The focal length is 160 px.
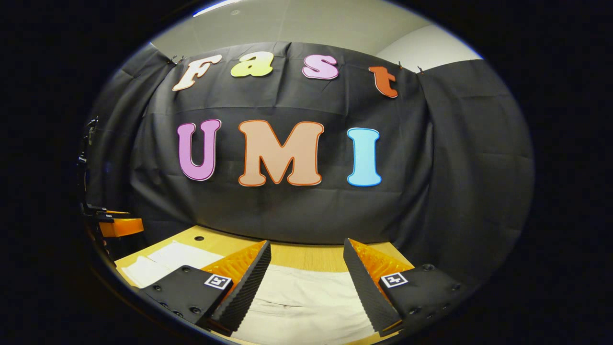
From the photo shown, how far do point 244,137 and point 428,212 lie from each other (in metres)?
1.045

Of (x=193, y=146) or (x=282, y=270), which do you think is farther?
(x=193, y=146)

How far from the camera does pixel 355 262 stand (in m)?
0.108

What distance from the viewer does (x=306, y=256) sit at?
60.2cm

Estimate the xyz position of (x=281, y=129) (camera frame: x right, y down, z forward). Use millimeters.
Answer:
(-111, -244, 660)

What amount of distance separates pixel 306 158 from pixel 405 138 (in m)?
0.546

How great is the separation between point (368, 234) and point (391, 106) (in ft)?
2.632

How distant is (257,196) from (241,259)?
62.3 cm

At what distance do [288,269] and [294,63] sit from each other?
46.46 inches

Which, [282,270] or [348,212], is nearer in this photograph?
[282,270]

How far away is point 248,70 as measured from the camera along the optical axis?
2.127 feet

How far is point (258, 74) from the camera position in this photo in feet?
2.145

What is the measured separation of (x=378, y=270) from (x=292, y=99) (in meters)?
0.776

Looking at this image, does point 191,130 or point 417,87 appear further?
point 417,87

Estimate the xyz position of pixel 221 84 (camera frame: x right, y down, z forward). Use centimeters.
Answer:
(-47.4, -58.7, 61.2)

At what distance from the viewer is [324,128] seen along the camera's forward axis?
0.676 meters

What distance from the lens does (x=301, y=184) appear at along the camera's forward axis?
685mm

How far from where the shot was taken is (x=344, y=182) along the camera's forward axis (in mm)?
687

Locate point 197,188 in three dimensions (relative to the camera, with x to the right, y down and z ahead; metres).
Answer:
(-0.564, 0.069, 0.653)

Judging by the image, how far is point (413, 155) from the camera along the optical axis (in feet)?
2.175

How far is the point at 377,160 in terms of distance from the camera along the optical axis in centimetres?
68.2
